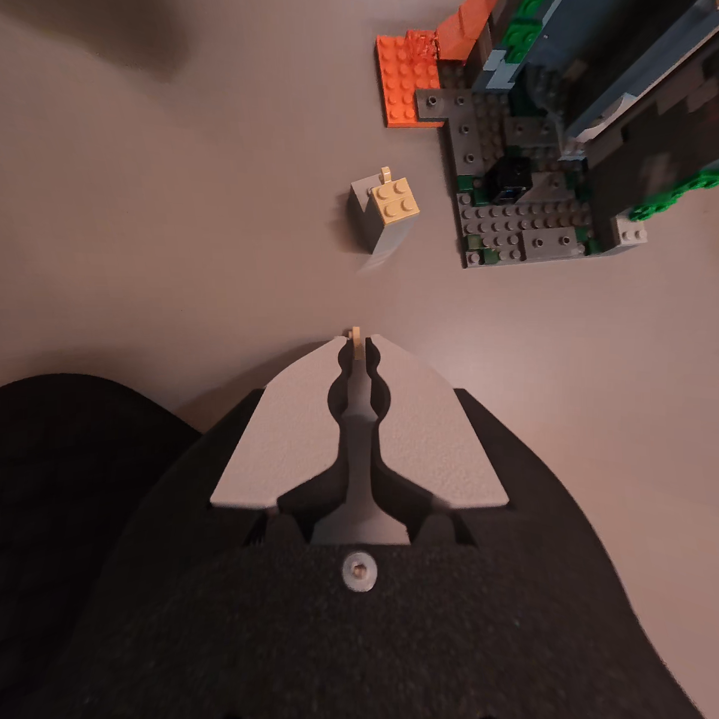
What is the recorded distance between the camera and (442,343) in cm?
16.0

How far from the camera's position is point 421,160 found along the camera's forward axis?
164 mm

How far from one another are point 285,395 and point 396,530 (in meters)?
0.10

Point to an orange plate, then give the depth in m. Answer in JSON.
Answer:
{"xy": [404, 85], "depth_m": 0.160}

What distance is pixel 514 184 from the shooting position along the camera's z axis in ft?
0.49

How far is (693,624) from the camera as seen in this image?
0.17 meters

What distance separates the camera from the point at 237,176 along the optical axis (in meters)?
0.15

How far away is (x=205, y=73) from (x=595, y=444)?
0.28m

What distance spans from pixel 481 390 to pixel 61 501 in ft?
0.61

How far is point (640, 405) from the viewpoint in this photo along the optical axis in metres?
0.17

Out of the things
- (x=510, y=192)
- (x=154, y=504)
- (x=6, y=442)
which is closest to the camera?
(x=154, y=504)

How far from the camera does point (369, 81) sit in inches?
6.41

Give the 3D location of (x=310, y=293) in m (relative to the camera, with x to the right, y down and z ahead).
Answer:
(-0.025, -0.033, 0.152)

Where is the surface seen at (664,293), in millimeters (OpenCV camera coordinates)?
(183, -39, 181)

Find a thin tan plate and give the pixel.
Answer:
(357, 344)

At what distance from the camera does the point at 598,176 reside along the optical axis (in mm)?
167

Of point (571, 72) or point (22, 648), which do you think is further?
point (571, 72)

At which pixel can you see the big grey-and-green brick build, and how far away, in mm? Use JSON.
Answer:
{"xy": [545, 194], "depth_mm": 167}

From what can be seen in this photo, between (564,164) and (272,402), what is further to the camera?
(564,164)

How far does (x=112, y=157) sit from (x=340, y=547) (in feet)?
0.63
